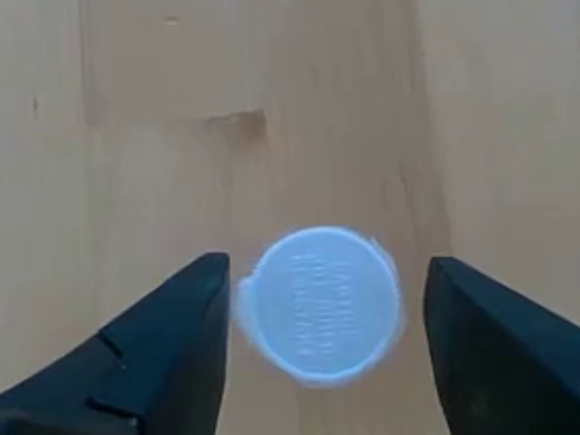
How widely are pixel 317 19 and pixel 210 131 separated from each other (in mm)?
45

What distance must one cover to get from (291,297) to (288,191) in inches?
2.50

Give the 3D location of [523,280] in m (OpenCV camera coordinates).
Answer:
(0.064, 0.017, 0.187)

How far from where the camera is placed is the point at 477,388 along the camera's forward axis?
0.09 m

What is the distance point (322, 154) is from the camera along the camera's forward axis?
0.607 ft

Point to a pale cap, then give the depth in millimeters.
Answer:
(320, 303), 123 millimeters

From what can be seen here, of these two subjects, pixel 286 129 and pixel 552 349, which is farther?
pixel 286 129

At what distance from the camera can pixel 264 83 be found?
18.5 centimetres

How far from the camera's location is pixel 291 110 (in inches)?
7.30

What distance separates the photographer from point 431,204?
18.6 cm

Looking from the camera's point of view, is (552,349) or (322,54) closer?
(552,349)

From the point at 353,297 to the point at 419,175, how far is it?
0.07 m

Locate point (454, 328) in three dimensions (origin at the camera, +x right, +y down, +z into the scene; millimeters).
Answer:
(22, 15, 92)

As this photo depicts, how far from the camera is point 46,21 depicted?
0.18 meters

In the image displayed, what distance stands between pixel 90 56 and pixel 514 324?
143 millimetres

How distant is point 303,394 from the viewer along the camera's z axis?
178mm

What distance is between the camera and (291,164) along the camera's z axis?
0.603ft
